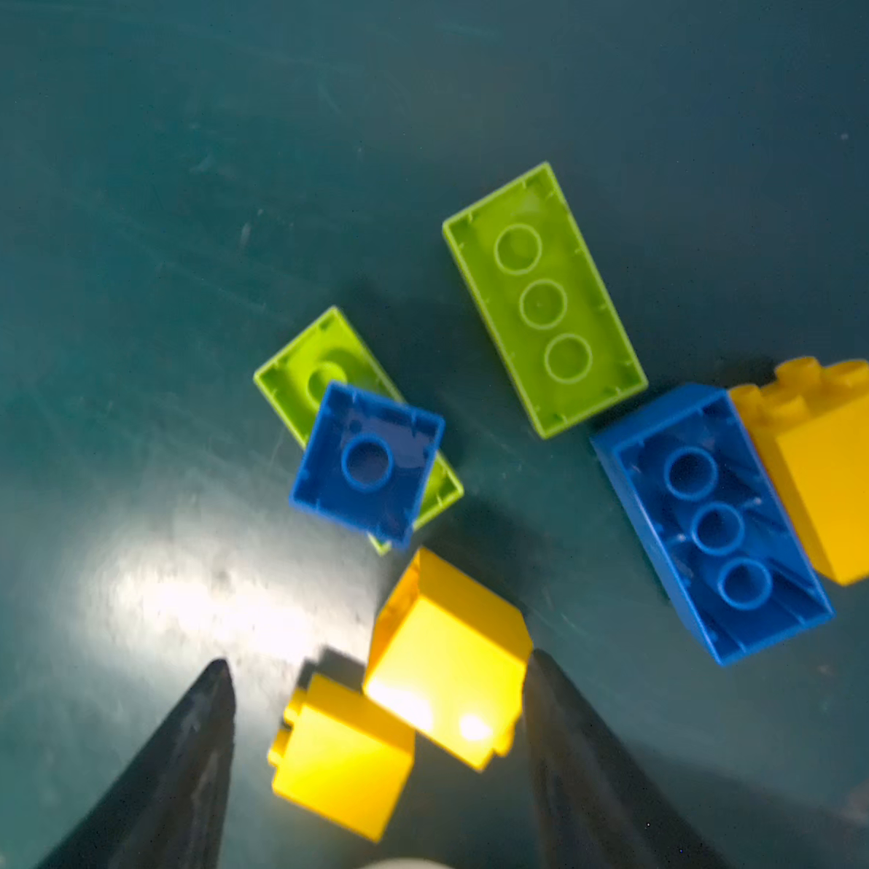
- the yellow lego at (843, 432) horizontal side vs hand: Right
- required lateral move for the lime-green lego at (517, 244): Right
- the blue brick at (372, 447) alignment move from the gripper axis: Right by 0.003m; up by 0.021m
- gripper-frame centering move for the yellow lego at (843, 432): Right by 0.113m; up by 0.031m
